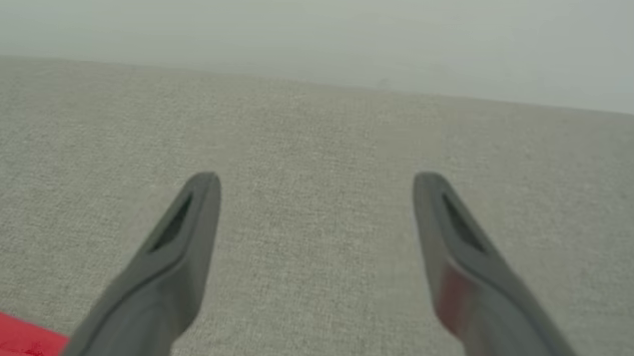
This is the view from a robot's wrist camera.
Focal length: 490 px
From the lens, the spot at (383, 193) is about 326mm away.
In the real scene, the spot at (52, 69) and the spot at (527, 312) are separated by 512mm, point to point.
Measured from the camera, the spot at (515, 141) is 392mm away.
